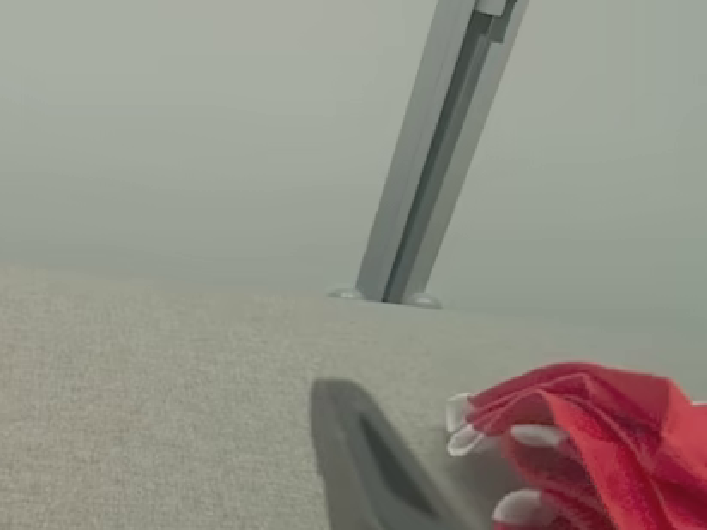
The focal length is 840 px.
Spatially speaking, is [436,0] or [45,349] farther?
[436,0]

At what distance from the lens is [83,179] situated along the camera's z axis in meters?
0.69

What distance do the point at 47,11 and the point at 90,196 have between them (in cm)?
15.4

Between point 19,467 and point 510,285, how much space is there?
2.097 feet

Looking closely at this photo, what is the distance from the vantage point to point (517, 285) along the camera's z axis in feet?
2.79

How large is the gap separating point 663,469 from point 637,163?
61.5 cm

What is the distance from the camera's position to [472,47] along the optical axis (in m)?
0.74

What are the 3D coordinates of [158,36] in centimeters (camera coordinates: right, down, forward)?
(-15.2, -18.0, 66.3)

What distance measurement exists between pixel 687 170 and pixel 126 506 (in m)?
0.69

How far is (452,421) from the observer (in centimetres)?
35.3

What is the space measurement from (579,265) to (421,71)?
0.830ft

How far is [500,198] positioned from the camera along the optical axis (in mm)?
805

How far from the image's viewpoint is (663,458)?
24.3 cm

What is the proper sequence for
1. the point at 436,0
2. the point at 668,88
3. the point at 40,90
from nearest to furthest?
1. the point at 40,90
2. the point at 436,0
3. the point at 668,88

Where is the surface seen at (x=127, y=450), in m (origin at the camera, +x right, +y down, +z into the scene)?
(-0.079, 0.066, 0.287)

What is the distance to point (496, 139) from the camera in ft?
2.56

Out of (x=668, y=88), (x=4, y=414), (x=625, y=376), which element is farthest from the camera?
(x=668, y=88)

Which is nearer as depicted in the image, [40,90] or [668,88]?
[40,90]

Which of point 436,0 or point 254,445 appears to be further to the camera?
point 436,0

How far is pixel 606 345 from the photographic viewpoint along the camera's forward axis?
49.4 cm

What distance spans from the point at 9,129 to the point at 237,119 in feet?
0.62

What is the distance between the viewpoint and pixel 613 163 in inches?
32.03

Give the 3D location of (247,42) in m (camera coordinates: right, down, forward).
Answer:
(-0.085, -0.176, 0.683)
